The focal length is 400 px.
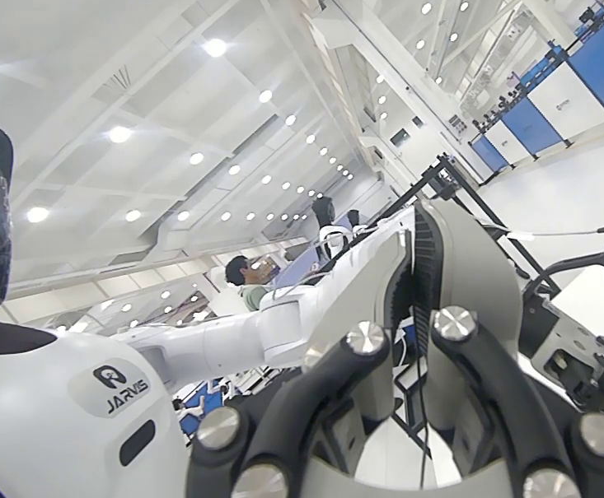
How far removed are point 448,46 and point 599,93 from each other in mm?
2794

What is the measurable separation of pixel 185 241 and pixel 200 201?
87.0 cm

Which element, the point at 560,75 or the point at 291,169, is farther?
the point at 291,169

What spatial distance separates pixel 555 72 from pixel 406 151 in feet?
8.12

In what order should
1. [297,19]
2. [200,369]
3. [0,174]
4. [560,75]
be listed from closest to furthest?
[0,174], [200,369], [560,75], [297,19]

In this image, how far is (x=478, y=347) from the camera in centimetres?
7.8

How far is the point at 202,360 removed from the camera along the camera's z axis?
0.60m

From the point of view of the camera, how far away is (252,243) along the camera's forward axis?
24.607ft

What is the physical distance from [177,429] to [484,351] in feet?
1.87

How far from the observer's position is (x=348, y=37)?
466.5 centimetres

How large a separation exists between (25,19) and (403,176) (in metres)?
4.73

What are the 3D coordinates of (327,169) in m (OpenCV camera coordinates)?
(0.493, -1.378, 6.861)

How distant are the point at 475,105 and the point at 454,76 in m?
0.63

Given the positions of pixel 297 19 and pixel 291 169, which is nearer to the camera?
pixel 297 19

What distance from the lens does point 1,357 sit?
1.498ft

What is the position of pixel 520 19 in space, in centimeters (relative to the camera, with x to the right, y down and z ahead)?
(315.4, -338.8, 502.4)

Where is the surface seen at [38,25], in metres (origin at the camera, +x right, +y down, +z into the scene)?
(-1.964, -1.658, 3.196)

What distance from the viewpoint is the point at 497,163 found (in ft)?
19.53

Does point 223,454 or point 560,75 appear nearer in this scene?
point 223,454

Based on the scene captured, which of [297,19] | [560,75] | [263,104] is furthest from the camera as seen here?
[263,104]

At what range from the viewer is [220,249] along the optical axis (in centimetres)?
762.0

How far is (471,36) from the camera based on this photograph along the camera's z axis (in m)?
5.66

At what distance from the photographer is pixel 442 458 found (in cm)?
69.6
